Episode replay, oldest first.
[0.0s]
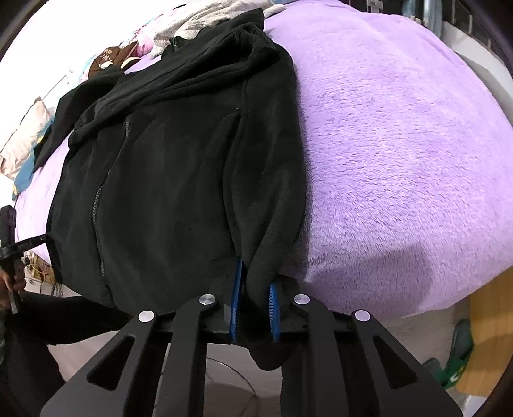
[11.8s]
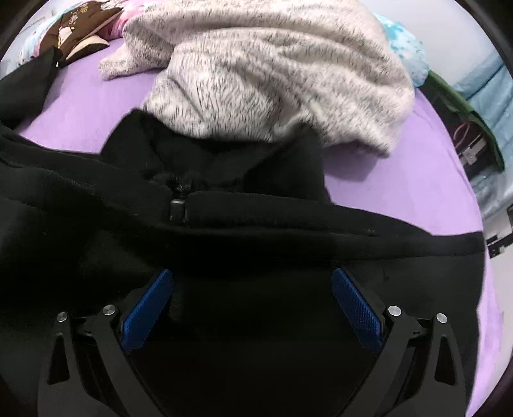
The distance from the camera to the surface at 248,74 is 116 mm.
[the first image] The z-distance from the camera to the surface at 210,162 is 143 mm.
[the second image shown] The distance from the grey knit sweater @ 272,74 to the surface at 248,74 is 18 mm.
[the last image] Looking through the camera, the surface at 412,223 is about 165 mm away.
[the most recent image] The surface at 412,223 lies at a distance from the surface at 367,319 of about 165 mm.
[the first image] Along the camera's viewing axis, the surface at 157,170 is 175 mm out.
